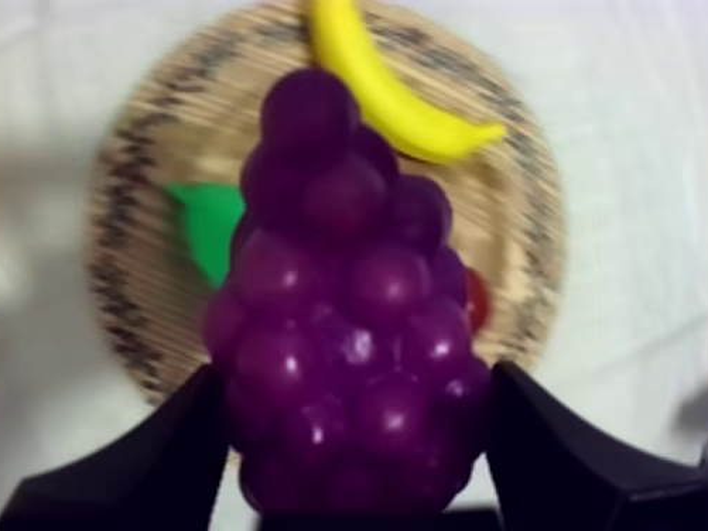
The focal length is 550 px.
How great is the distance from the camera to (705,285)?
44.2 cm

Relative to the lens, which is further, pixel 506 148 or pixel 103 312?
pixel 506 148

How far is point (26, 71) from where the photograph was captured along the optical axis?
29.5cm

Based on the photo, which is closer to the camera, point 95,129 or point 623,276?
point 95,129

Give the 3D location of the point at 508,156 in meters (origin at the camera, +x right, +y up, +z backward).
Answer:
(0.109, 0.077, -0.370)

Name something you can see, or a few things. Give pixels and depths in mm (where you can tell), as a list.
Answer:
- grapes (342, 325)
- round wooden board (520, 212): 379 mm

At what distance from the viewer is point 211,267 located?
0.30 metres

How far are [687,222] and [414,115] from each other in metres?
0.29

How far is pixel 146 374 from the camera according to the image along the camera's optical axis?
322 mm

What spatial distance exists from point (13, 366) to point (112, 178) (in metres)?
0.14

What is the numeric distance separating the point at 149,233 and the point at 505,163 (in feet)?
0.80

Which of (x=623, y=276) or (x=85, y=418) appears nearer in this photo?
(x=85, y=418)

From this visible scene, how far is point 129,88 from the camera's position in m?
0.31

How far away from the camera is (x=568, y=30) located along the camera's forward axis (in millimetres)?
386

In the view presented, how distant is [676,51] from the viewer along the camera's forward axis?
0.42m

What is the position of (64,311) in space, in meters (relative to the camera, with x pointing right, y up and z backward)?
(-0.186, -0.029, -0.315)

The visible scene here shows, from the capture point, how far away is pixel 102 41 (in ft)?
1.00

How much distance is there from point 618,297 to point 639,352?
59 millimetres
